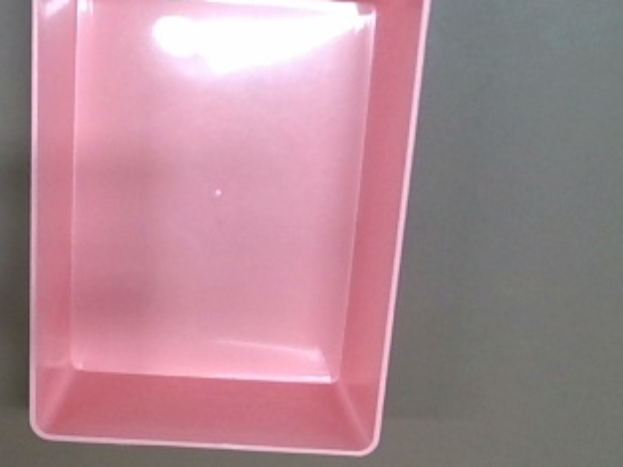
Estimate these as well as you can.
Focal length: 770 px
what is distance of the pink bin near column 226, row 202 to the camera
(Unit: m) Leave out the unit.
0.584
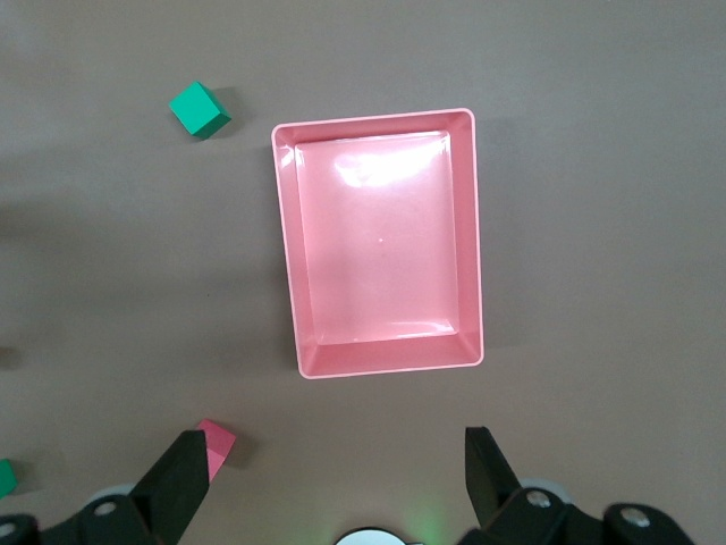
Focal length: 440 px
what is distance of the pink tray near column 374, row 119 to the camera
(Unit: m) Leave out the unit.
0.525
